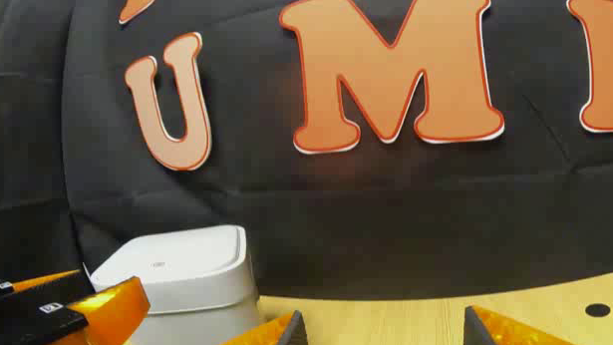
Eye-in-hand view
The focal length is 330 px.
The camera depth at the bin at (181, 292) is 344 millimeters.
The actual distance between the point at (109, 78) and the point at (122, 233) is close to 424 millimeters.
In the real scene, the bin at (181, 292) and the point at (374, 324) are separated by 405 millimeters, point to point.
The point at (384, 156) has a depth from the camera of 560 millimeters.
The point at (218, 12) has a depth from the camera of 553 millimeters.
Depth comparison of the point at (438, 170) and the point at (109, 78): the farther is the point at (109, 78).
